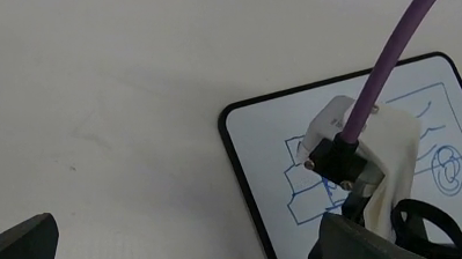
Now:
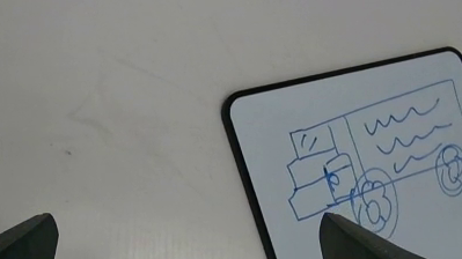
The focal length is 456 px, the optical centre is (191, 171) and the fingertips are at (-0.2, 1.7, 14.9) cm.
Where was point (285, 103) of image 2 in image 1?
[280, 112]
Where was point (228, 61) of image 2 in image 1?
[223, 76]
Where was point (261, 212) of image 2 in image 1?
[261, 217]
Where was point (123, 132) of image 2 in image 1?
[124, 146]
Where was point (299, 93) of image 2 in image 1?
[293, 102]
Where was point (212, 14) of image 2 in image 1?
[205, 32]
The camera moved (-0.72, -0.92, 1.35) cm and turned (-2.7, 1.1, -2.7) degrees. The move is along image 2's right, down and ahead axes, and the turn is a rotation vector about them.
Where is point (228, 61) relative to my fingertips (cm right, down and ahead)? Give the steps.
In image 1: (223, 76)
Lens distortion: small
Corrected for the turn = (223, 76) rotated by (2.7, -1.1, 2.7) degrees = (220, 55)
Parallax in x = 220 - 228 = -8 px, too small to triangulate
Depth by eye ≈ 37.2 cm
Right of the camera = (x - centre x) × depth / focal length = (228 - 191) × 37.2 / 456 = 3.0 cm
Down from the camera = (y - centre y) × depth / focal length = (61 - 171) × 37.2 / 456 = -9.0 cm
Offset = (right, down, depth) - fingertips = (3.0, -9.0, 37.2) - (-0.2, 1.7, 14.9) = (3.2, -10.7, 22.3) cm
Between the fingers? no
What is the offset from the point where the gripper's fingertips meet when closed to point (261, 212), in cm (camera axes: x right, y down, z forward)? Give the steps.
In image 1: (261, 217)
Lens distortion: small, but the parallax is too slight for a reliable depth
Depth by eye ≈ 35.5 cm
Right of the camera = (x - centre x) × depth / focal length = (261 - 191) × 35.5 / 456 = 5.4 cm
Down from the camera = (y - centre y) × depth / focal length = (212 - 171) × 35.5 / 456 = 3.2 cm
Offset = (right, down, depth) - fingertips = (5.4, 3.2, 35.5) - (-0.2, 1.7, 14.9) = (5.6, 1.5, 20.6) cm
Between the fingers? no
